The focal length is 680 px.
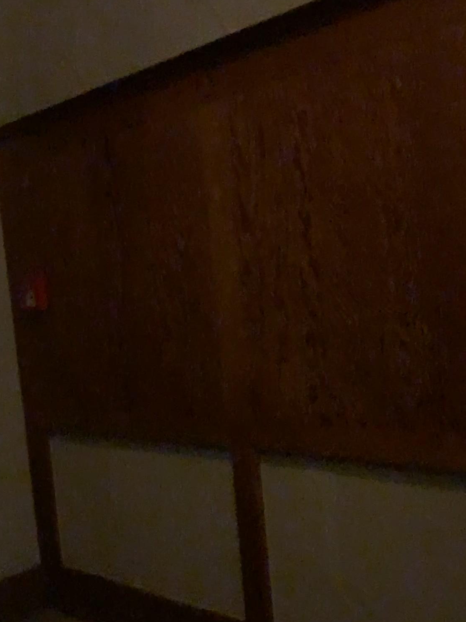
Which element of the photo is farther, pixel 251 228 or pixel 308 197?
pixel 251 228

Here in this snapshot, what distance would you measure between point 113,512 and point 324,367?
1.34 meters

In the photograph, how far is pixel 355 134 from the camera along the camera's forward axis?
6.51 ft

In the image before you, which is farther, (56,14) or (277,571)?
(56,14)

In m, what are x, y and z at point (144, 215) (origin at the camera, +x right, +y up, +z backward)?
(-0.33, 0.36, -2.60)

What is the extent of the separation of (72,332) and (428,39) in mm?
1883

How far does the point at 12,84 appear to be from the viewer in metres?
3.13

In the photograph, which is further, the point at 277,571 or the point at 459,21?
the point at 277,571

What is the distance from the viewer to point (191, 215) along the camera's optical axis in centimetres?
244

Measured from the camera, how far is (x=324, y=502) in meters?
2.21

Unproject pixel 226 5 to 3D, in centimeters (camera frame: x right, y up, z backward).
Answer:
(-2, 101, -229)

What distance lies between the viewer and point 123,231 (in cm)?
269

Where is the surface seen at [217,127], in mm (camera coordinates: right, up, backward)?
(-53, 622, -2329)

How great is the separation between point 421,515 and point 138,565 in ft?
4.56

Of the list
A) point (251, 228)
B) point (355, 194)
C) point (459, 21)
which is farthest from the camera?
point (251, 228)

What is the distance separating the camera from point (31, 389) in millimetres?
3217

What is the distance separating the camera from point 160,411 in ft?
8.72

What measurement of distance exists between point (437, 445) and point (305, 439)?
46 centimetres

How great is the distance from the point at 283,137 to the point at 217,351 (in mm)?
776

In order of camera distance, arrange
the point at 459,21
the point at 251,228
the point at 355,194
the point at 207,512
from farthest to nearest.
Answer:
the point at 207,512, the point at 251,228, the point at 355,194, the point at 459,21

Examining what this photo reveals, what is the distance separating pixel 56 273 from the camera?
302 centimetres

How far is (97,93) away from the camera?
274 cm

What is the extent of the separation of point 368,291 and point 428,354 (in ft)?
0.85
